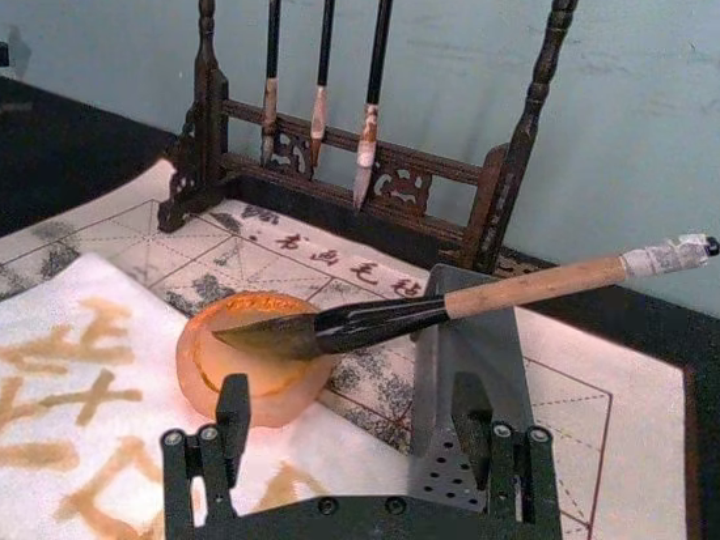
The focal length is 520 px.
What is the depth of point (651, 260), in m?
0.219
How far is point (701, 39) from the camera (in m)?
0.347
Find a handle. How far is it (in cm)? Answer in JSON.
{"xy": [687, 253], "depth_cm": 21.3}
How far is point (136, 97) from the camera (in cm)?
67.2
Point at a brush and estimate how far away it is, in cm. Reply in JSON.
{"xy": [350, 327], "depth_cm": 27.3}
